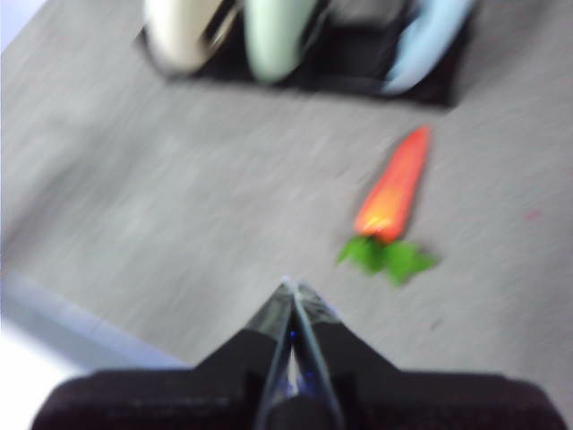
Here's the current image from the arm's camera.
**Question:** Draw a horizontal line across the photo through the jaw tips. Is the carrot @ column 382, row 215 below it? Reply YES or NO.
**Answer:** NO

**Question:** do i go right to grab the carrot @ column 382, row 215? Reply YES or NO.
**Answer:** YES

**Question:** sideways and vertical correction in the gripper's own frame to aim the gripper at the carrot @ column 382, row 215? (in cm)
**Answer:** right: 8.2 centimeters and down: 6.2 centimeters

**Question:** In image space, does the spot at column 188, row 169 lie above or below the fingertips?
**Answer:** above

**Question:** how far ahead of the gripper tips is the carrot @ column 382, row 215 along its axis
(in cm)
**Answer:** about 22.6 centimeters

